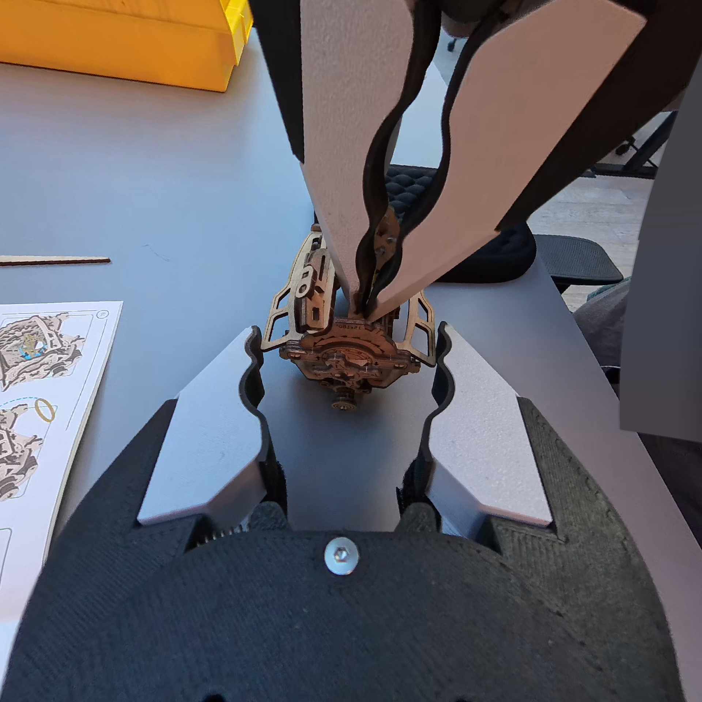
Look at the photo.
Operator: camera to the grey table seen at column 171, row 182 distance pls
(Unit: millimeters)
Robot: 243 mm
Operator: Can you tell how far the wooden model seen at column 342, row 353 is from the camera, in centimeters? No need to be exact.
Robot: 11 cm
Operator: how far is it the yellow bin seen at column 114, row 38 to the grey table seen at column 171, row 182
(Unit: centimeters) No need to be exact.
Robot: 18 cm
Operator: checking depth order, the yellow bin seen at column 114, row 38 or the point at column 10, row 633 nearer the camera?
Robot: the point at column 10, row 633
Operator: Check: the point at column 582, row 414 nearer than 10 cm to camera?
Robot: no
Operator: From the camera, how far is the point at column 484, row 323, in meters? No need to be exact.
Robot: 0.22 m
